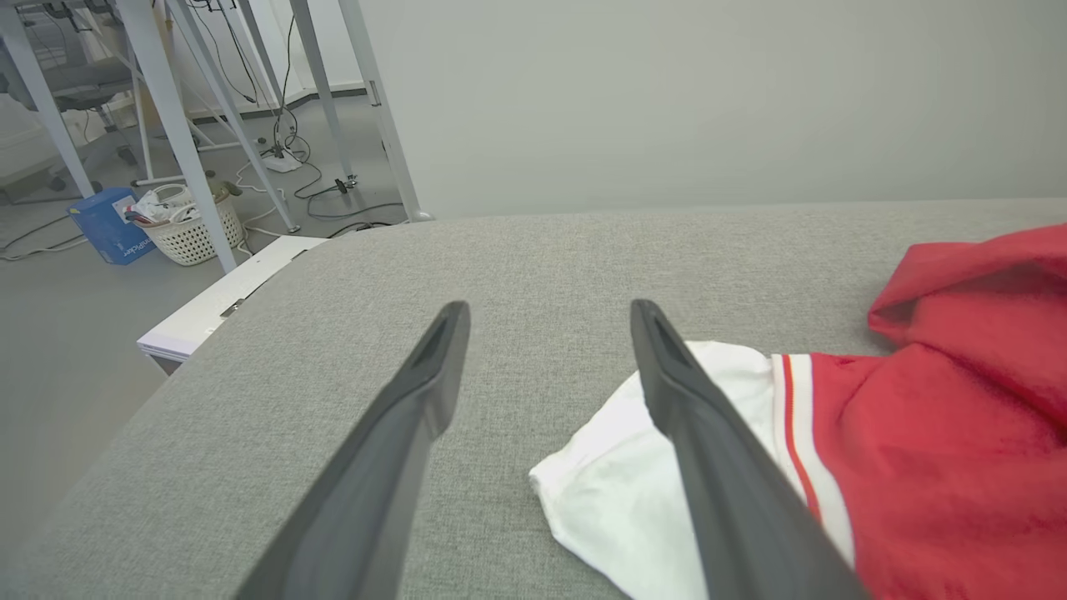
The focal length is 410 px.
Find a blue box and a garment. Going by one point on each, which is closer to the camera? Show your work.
Blue box: pixel (120, 240), depth ≈ 116.4 cm
Garment: pixel (913, 438), depth ≈ 16.1 cm
Compare the depths: 16.1 < 116.4
Answer: garment
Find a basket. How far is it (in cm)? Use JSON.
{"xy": [179, 238], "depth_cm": 108.9}
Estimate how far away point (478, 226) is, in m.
0.405
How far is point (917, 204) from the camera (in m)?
0.355
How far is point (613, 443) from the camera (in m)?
0.189
